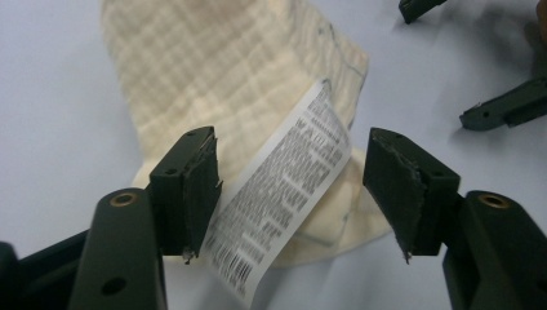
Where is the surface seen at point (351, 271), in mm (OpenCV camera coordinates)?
(38, 56, 132)

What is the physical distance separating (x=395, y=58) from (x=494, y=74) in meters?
0.069

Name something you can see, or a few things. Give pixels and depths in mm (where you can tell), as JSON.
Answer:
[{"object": "printed care label", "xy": [284, 194], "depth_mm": 118}, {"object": "cream muslin cloth", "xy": [226, 71]}]

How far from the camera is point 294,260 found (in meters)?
0.132

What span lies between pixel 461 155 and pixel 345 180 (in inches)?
3.45

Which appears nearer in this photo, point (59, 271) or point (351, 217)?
point (59, 271)

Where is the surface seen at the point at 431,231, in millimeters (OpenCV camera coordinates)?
(44, 22, 77)

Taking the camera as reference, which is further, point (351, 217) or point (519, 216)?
point (351, 217)

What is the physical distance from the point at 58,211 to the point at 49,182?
0.017 meters

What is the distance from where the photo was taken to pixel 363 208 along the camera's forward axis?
137mm

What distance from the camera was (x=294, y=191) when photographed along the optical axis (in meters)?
0.119

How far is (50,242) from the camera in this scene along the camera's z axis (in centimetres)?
12.8

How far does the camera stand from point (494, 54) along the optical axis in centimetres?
19.8

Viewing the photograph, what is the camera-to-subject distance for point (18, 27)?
0.589 feet

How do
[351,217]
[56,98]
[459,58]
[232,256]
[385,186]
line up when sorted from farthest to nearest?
[459,58] > [56,98] > [351,217] > [232,256] > [385,186]

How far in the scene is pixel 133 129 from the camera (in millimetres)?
155

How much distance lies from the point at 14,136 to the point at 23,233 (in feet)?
0.181

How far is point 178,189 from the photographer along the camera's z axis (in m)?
0.075
